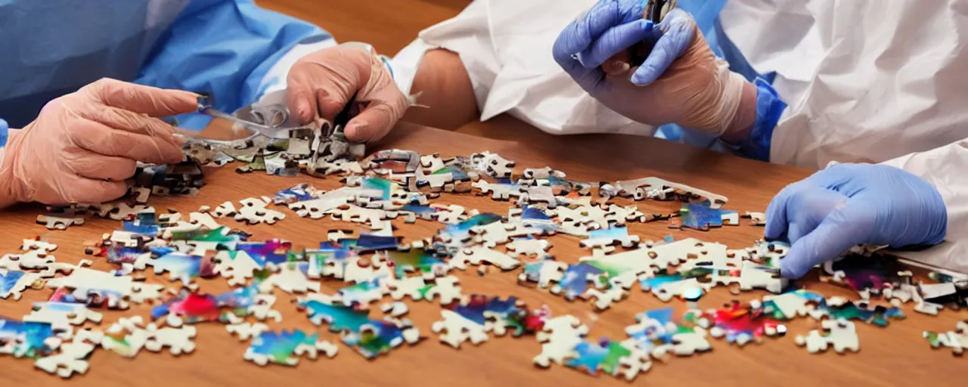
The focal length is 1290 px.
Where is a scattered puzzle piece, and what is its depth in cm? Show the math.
Location: (832, 337)
Edge pixels: (795, 341), (856, 335)
Span in pixels = sqrt((856 - 795)**2 + (341 - 335)**2) = 61 px
Actual span ~ 3.8 cm
Distance from the camera = focal length * actual span / span in pixels = 1290 * 3.8 / 61 = 80.4 cm
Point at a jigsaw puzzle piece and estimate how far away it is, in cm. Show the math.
Location: (286, 348)
Edge pixels: (246, 349), (335, 345)
Span in pixels = sqrt((335 - 246)**2 + (349 - 345)**2) = 89 px
Actual span ~ 5.5 cm
Distance from the camera = focal length * actual span / span in pixels = 1290 * 5.5 / 89 = 79.7 cm
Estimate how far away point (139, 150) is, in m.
0.98
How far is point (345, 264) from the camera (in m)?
0.88
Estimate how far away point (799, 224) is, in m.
0.90
